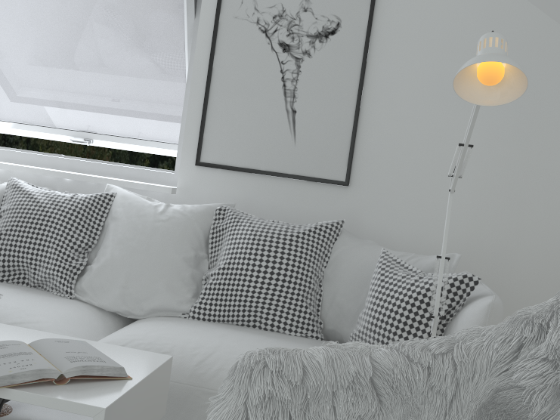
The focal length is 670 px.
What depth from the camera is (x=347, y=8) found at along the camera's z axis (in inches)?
118

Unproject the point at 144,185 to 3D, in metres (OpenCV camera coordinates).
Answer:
(-0.63, -0.11, 3.10)

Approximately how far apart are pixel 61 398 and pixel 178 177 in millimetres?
1859

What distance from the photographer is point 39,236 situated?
2680mm

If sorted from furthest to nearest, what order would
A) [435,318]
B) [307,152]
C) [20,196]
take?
[307,152], [20,196], [435,318]

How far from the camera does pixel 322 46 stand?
3.03 metres

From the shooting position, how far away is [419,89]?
298 cm

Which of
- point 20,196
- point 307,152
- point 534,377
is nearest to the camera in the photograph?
point 534,377

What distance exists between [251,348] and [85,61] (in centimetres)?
205

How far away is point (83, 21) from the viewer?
11.2 ft

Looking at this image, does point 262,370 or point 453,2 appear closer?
point 262,370

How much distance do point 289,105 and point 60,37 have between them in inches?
52.8

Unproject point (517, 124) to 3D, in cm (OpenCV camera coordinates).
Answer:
(102, -37, 292)

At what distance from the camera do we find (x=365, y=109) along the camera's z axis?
3.01 metres

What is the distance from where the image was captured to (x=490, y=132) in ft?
9.64

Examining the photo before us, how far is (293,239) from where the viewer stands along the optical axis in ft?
8.45

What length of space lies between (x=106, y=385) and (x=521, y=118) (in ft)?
7.12

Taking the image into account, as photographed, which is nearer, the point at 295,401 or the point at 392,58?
the point at 295,401

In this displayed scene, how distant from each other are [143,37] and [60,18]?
46cm

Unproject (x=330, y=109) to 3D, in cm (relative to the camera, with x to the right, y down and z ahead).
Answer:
(23, -46, 303)

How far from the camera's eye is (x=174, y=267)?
8.46ft

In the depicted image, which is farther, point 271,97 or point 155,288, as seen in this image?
point 271,97

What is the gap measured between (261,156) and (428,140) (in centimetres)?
75
